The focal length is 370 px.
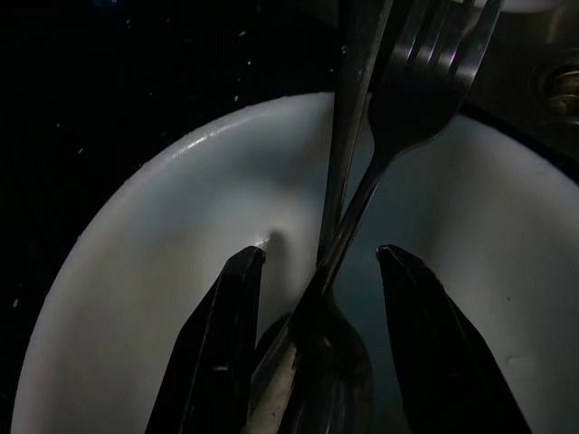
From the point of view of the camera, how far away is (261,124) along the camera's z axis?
0.113m

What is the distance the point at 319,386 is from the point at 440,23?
0.330 feet

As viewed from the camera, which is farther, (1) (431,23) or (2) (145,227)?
(2) (145,227)

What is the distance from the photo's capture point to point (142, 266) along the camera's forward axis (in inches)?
4.62

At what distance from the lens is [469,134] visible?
0.106m

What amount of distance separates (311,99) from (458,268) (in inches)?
2.81

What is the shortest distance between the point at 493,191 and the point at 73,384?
0.130 metres

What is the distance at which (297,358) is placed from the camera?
0.100 meters

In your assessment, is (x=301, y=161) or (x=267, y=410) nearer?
(x=267, y=410)

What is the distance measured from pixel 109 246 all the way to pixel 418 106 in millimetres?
97

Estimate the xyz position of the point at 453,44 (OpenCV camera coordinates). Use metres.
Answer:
(0.042, -0.043, 0.093)

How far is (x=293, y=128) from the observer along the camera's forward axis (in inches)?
4.49

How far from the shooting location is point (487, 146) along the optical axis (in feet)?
0.346

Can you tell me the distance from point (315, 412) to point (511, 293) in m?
0.068

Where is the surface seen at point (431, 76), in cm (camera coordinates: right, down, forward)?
(3.7, -3.6, 9.6)

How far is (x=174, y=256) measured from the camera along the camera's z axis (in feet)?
0.409

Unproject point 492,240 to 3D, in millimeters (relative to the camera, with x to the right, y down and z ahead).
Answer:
(62, 8, 112)

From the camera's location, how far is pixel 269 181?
125 mm

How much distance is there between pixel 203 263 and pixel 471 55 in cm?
10.4

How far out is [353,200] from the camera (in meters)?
0.102
